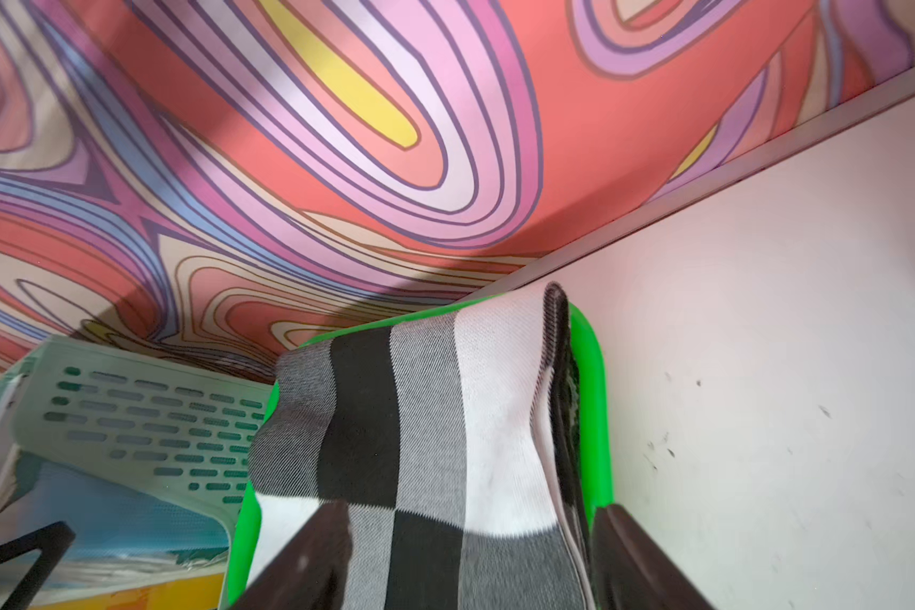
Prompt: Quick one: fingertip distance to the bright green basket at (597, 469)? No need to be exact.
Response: 137mm

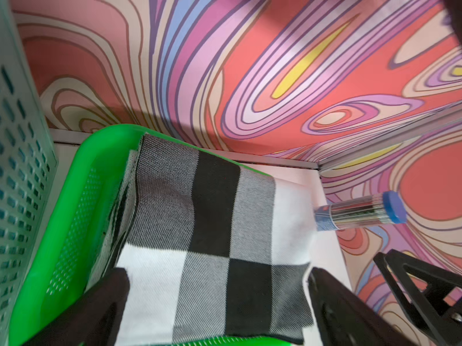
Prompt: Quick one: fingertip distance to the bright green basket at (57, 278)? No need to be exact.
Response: 211mm

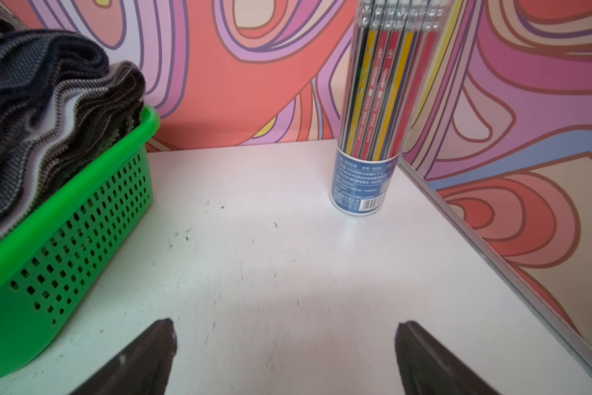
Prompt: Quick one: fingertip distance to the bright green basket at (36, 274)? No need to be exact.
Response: 167mm

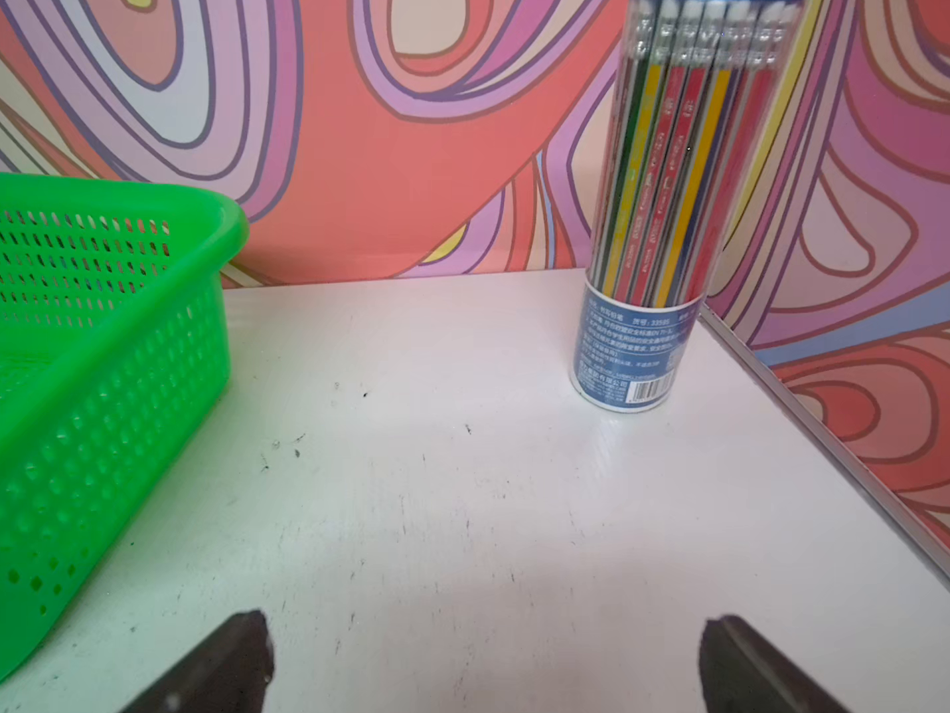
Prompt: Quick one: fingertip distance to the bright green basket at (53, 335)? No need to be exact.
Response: 373mm

